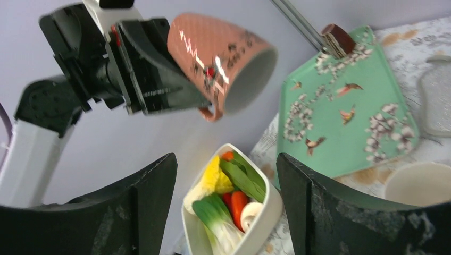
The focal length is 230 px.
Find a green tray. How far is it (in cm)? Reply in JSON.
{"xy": [348, 128], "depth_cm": 49.6}
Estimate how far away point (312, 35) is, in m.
0.78
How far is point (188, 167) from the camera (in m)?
0.78
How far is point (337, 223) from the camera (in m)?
0.07
